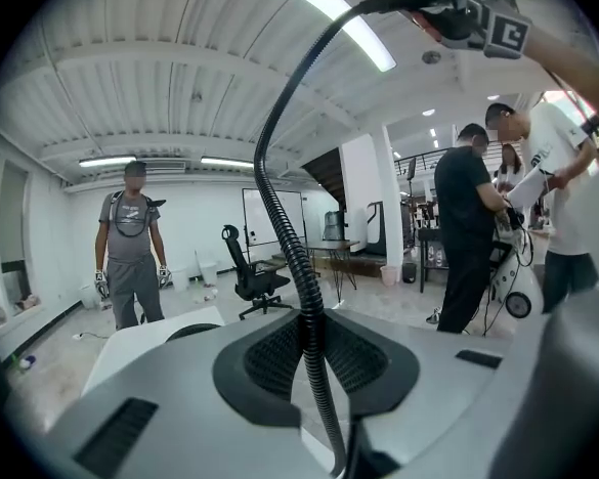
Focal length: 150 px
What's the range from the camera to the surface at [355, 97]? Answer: around 5.5 ft
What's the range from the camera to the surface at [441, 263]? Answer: around 4.9 ft
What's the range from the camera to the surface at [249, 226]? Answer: around 7.3 ft
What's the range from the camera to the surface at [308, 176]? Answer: around 15.8 ft
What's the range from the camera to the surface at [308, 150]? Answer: around 10.4 ft
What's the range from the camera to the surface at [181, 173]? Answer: around 9.5 ft
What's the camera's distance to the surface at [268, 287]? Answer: around 5.4 ft
